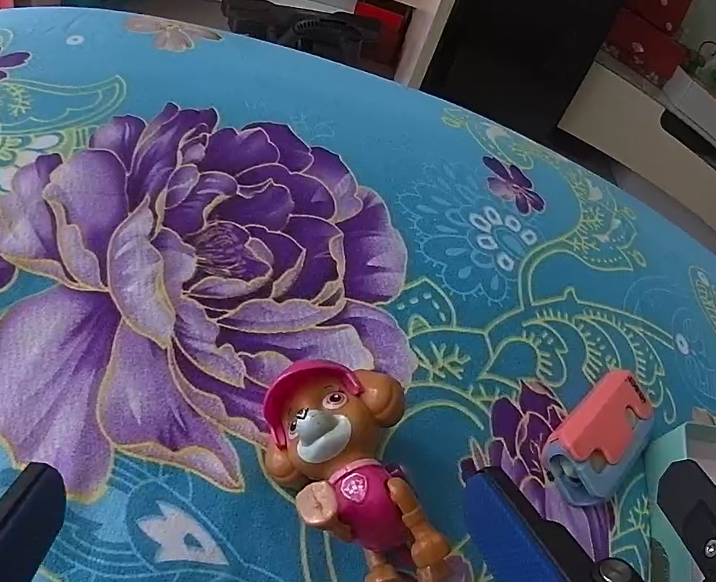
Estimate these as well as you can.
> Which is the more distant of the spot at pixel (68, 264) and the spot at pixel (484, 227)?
the spot at pixel (484, 227)
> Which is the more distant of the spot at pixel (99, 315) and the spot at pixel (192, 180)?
the spot at pixel (192, 180)
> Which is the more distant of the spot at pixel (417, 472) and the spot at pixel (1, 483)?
the spot at pixel (417, 472)
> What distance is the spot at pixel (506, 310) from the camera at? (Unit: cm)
around 23.2 centimeters
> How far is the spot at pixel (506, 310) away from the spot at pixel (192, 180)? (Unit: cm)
around 16.6 centimeters
